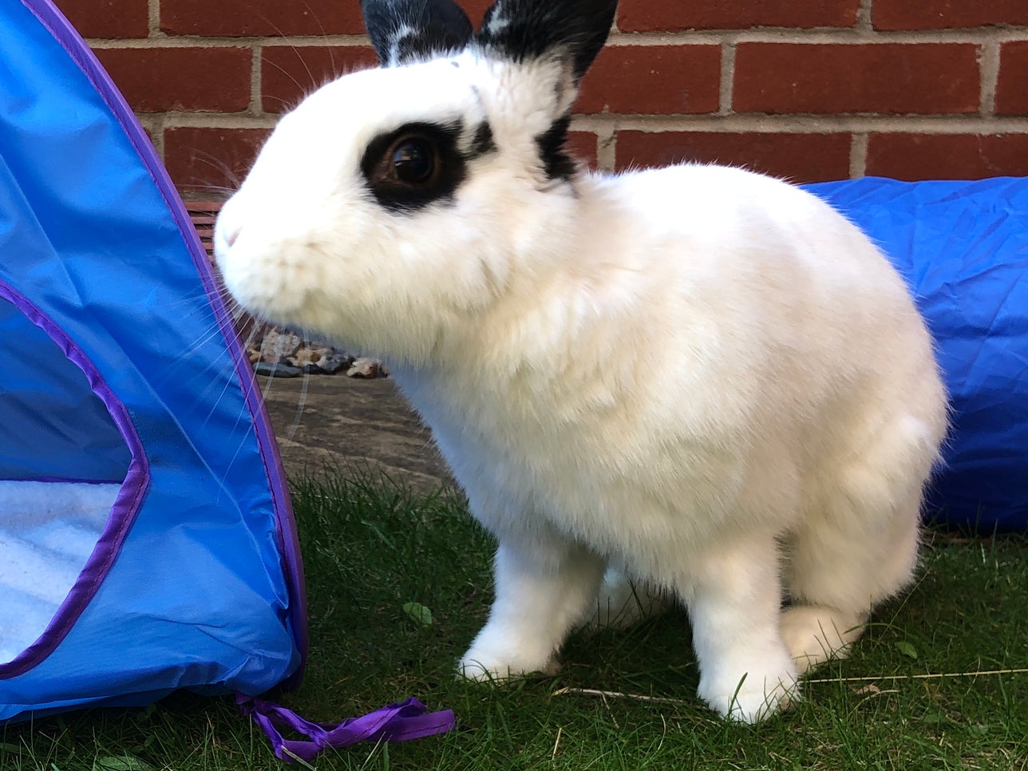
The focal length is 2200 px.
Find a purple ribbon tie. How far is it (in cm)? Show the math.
Position in the image: (342, 735)
Opposite edges: (245, 714), (454, 725)
Size in the image = sqrt((454 - 245)^2 + (725 - 714)^2) = 209 px
Real size: about 11.6 cm
Distance = focal length * real size / size in the image = 2200 * 11.6 / 209 = 122.1 cm
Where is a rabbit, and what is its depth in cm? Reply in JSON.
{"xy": [602, 331], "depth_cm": 117.4}
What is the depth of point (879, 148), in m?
1.798
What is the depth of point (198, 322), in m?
1.237
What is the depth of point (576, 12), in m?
1.159
